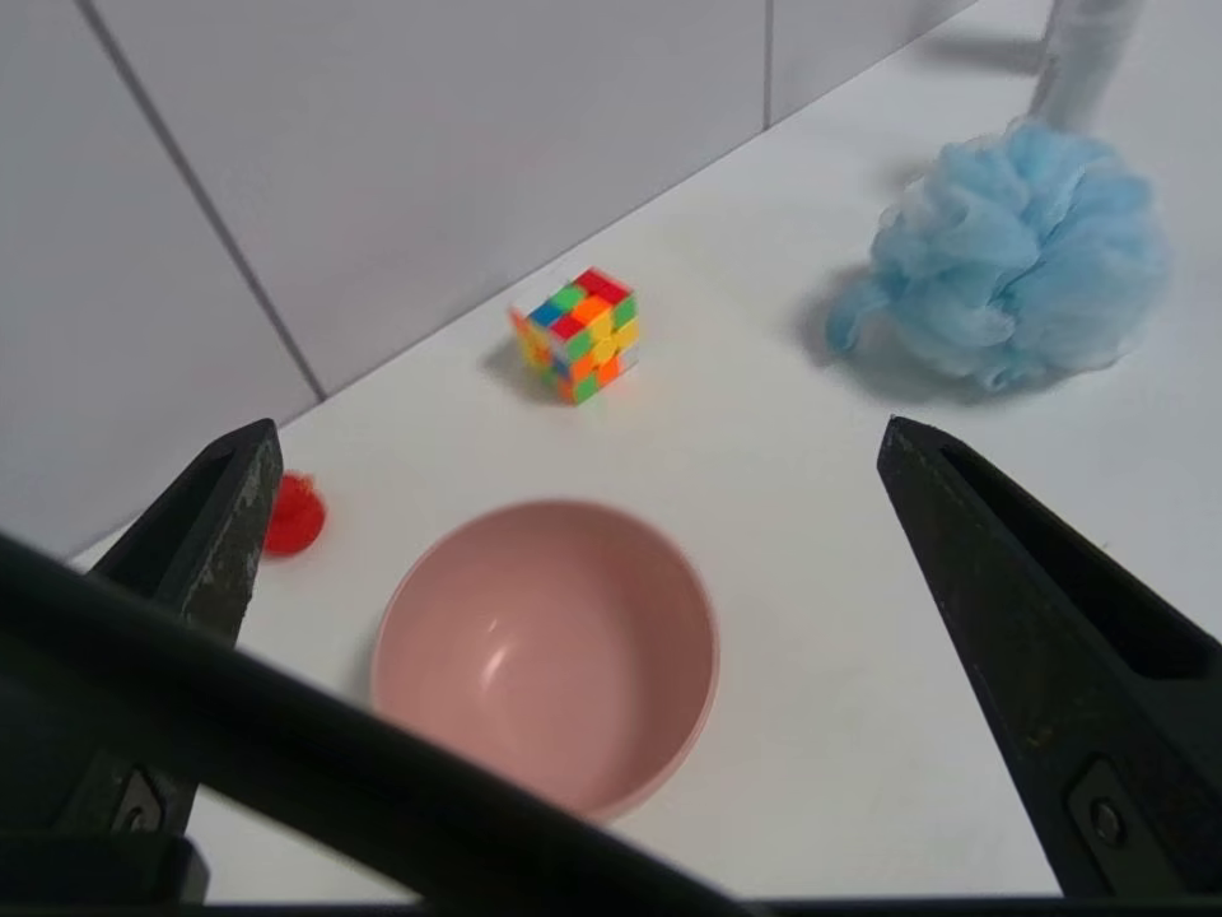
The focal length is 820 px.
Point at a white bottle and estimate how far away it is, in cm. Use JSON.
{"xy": [1068, 91], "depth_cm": 47.3}
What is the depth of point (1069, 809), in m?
0.083
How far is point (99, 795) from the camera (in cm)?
6.6
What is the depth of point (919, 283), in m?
0.427
